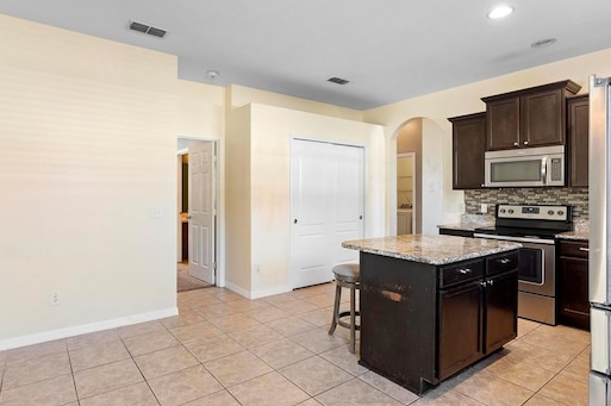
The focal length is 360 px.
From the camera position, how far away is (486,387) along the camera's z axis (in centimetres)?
258

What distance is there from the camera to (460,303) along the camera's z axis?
2.51 m

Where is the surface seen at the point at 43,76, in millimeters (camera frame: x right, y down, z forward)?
(-2340, -1127, 3003)

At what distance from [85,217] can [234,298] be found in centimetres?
202

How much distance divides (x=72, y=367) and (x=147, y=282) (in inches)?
43.1

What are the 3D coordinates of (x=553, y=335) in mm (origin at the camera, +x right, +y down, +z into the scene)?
(2274, 1218, 3542)

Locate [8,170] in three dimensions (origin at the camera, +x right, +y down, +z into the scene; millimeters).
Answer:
(-2518, -273, 2852)

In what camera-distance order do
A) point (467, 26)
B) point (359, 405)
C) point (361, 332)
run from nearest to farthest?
point (359, 405)
point (361, 332)
point (467, 26)

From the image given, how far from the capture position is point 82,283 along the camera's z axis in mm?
3256

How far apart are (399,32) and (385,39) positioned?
18cm

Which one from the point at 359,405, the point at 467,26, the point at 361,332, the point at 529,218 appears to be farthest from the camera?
the point at 529,218

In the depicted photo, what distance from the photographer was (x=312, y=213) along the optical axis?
514 cm

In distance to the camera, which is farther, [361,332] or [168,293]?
[168,293]

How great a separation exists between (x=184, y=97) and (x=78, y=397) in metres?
3.49

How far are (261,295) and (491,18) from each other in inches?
148

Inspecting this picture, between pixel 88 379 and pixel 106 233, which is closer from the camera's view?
pixel 88 379

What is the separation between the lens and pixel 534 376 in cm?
274

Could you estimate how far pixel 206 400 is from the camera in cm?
228

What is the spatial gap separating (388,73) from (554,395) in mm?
3531

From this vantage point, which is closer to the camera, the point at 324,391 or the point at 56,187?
the point at 324,391

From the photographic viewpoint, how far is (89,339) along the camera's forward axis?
313 centimetres

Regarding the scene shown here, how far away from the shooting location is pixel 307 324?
365 cm

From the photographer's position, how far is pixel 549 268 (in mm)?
3741
